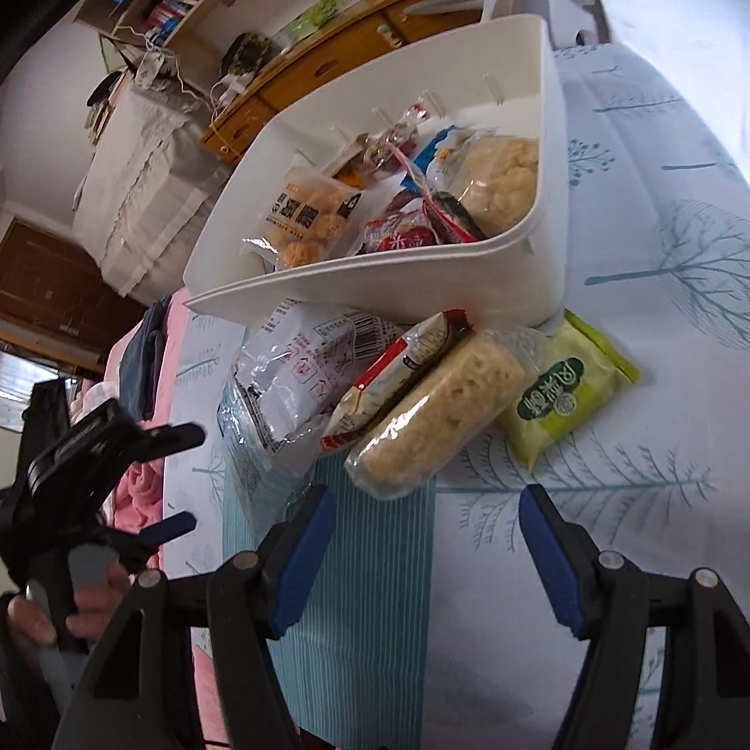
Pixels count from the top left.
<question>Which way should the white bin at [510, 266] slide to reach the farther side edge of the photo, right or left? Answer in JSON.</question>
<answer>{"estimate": "left"}</answer>
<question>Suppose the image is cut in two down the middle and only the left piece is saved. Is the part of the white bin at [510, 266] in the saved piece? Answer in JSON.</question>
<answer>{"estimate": "no"}</answer>
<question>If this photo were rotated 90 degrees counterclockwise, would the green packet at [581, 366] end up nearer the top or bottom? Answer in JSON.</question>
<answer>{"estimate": "top"}</answer>
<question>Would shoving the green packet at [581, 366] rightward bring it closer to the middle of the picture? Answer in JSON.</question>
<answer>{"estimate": "no"}</answer>
